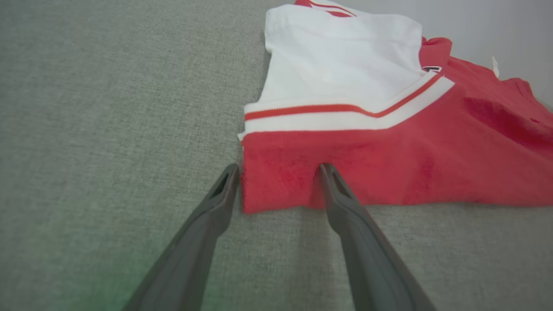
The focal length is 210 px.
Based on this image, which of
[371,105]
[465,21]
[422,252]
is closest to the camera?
[422,252]

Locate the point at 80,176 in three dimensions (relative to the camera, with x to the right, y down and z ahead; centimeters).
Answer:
(-7.9, 0.5, 8.1)

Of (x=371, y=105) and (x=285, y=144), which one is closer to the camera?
(x=285, y=144)

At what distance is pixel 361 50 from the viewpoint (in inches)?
6.06

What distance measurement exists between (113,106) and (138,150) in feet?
0.098

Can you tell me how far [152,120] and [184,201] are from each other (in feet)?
0.149

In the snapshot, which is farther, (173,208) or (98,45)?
(98,45)

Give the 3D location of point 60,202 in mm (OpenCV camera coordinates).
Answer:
(-82, 14, 75)

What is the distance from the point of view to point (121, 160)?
8.8 cm

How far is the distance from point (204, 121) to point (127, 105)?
38mm

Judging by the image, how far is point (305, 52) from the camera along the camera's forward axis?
0.146 meters

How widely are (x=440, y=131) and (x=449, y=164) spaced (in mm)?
28

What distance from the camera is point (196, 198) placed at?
0.090m

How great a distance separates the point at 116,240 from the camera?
0.075 metres

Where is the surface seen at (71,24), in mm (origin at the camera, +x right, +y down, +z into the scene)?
(-130, -90, 124)

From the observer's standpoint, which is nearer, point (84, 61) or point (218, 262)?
point (218, 262)

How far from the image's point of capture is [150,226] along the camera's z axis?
80 millimetres

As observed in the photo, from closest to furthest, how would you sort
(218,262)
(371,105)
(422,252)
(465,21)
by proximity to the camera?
(218,262)
(422,252)
(371,105)
(465,21)

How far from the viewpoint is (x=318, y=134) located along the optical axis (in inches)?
4.03

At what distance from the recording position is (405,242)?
0.345 feet

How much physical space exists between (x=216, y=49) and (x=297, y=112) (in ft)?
0.276

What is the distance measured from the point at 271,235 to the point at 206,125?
64mm

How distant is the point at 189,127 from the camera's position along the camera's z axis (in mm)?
105
